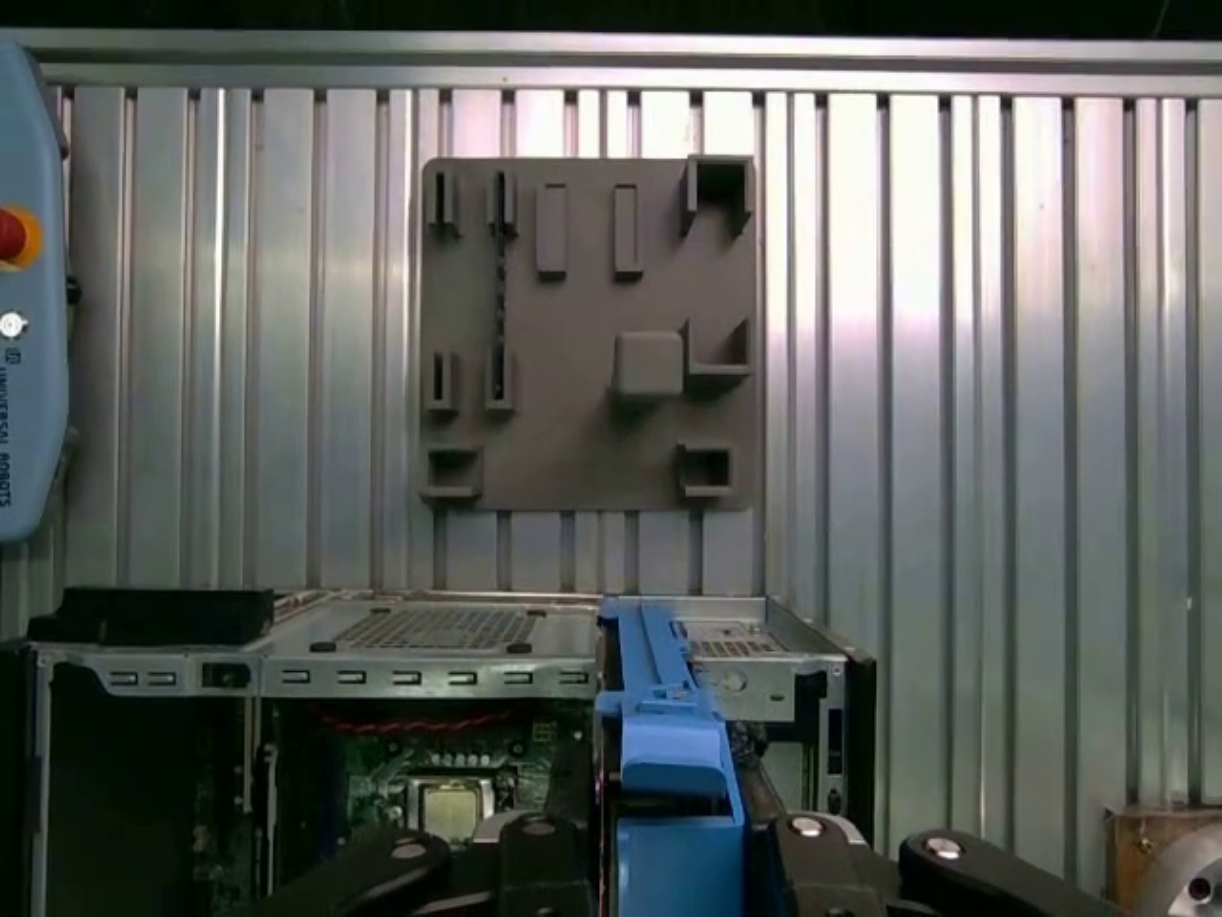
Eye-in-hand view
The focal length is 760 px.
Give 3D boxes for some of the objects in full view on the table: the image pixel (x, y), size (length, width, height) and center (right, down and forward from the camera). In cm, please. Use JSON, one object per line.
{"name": "gray plastic fixture board", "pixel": [590, 335], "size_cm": [21.2, 20.3, 14.5], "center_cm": [-1.2, -7.8, 40.1]}

